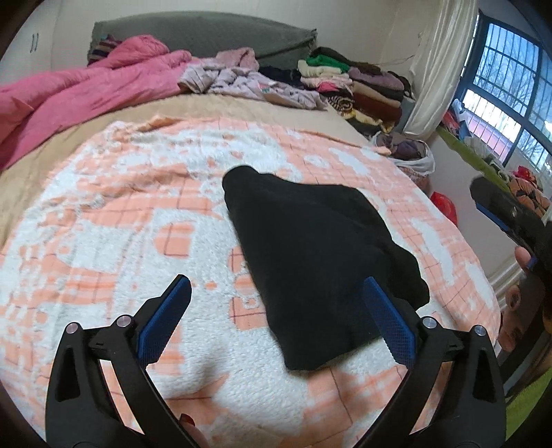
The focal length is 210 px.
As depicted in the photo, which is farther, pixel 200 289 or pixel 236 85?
pixel 236 85

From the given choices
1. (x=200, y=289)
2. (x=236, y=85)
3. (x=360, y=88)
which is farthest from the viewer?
(x=360, y=88)

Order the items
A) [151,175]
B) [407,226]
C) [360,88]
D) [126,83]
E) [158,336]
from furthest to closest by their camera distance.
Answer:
[360,88] → [126,83] → [407,226] → [151,175] → [158,336]

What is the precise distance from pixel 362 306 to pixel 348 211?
0.461 feet

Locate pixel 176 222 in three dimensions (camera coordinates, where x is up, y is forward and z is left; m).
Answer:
(-0.004, 0.248, 0.125)

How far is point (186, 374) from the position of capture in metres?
0.130

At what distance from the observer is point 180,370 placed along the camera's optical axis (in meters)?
0.131

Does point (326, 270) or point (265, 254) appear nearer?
point (326, 270)

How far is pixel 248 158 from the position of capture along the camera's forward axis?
40.1 cm

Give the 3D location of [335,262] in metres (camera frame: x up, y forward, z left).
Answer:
(-0.040, 0.189, -0.056)

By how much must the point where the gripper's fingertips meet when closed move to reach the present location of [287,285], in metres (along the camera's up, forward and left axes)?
(-0.021, 0.044, -0.011)

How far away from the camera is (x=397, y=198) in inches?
18.13

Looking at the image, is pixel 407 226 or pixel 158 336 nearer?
pixel 158 336

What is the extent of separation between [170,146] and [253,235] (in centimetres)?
29.1

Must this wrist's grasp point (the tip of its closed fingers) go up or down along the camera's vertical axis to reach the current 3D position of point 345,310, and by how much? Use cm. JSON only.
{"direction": "down", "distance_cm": 4.0}

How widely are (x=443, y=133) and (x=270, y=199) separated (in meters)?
1.954

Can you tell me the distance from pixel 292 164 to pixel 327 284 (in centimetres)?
31.3

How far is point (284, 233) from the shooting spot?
0.675 ft

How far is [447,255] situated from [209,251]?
1.511 feet

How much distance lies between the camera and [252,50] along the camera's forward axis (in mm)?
1285

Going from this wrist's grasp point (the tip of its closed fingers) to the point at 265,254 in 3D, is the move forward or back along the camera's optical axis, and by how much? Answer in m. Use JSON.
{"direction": "forward", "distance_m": 0.071}

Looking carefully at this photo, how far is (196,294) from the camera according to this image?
19.2cm

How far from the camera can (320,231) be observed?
0.713 feet

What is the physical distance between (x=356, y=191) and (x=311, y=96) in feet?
2.618

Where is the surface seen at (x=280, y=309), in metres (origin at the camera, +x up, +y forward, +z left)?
(-0.075, 0.167, -0.004)

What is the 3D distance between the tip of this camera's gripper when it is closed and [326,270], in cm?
6.7

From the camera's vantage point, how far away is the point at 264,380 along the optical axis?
14.4 cm
